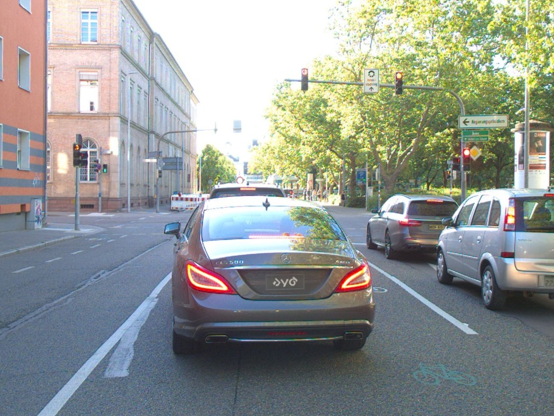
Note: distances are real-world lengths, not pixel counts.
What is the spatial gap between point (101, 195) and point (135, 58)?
37.2 feet

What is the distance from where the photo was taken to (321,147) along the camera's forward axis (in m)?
74.1

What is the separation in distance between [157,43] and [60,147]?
16.7 metres

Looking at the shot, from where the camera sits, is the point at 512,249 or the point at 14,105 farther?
the point at 14,105

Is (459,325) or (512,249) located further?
(512,249)

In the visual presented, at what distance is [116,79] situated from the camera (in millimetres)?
43832

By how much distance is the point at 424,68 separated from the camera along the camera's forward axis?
4939cm

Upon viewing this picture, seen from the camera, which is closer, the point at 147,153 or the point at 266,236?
the point at 266,236

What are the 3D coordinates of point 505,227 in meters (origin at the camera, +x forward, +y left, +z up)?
(9.23, -3.05, -0.24)

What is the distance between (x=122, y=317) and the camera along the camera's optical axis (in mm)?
8587

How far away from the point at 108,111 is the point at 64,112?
2.78 meters

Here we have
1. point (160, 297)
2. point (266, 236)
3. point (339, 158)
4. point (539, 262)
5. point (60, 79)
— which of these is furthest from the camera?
point (339, 158)

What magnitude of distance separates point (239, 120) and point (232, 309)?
141 ft

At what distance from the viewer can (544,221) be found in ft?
30.2

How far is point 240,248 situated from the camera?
18.5 feet

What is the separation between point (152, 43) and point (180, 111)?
19840 mm

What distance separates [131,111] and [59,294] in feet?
132

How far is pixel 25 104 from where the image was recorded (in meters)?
24.7

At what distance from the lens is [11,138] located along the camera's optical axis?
23.3 meters

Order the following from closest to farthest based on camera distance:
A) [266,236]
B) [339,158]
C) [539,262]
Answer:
[266,236], [539,262], [339,158]

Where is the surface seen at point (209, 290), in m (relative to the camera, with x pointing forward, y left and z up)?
(5.66, 0.55, -0.64)

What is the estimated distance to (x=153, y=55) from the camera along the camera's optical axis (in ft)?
185

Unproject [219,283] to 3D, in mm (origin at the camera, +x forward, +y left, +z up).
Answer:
(5695, 470, -587)
